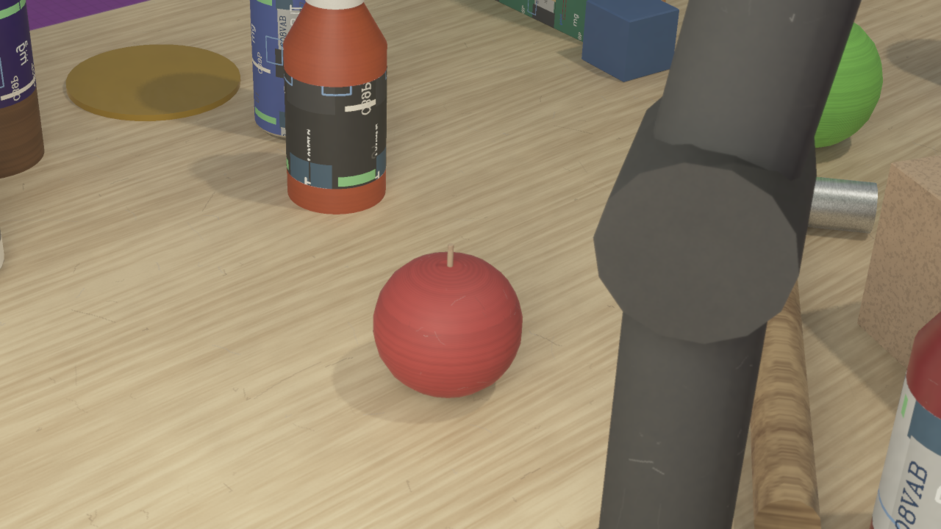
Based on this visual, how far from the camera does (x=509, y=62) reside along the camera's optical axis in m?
0.939

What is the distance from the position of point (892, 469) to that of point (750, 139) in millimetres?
200

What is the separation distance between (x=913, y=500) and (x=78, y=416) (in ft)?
1.093

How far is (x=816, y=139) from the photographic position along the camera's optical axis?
823mm

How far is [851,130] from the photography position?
825 millimetres

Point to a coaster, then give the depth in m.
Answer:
(153, 82), 0.882 m

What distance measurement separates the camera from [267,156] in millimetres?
815

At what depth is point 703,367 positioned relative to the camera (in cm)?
41.6

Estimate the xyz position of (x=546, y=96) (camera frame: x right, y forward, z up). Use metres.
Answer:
(0.047, 0.897, 0.103)

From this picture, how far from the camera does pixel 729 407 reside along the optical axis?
427mm

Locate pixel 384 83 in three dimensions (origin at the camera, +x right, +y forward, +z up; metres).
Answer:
(-0.044, 0.744, 0.092)

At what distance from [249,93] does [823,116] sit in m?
0.337

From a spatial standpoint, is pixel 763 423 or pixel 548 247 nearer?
pixel 763 423

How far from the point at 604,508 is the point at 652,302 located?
9.5 cm

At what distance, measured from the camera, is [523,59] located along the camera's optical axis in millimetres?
944

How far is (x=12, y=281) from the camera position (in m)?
0.696

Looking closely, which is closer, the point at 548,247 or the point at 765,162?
the point at 765,162
